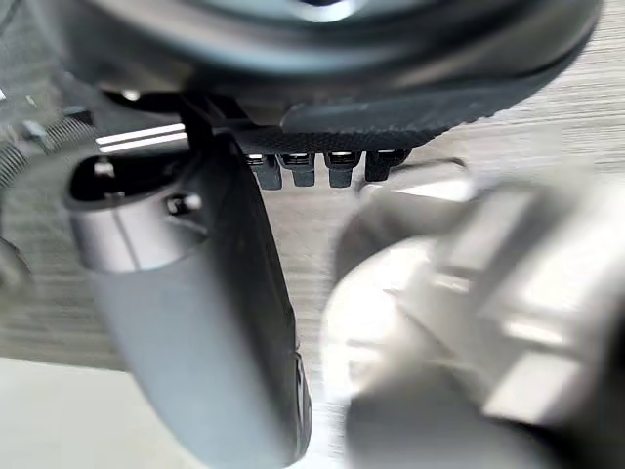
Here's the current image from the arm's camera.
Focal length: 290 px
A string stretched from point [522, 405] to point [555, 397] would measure 1.6 centimetres.
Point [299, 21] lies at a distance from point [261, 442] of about 8.5 centimetres.
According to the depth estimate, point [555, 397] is 14.6 centimetres from the camera.
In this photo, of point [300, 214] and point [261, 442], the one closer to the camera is point [261, 442].
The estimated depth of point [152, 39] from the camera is 4.1 centimetres.
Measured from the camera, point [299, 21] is 4.1 centimetres away.
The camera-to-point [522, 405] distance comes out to 14.7 centimetres.
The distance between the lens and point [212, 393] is 6.0 centimetres.
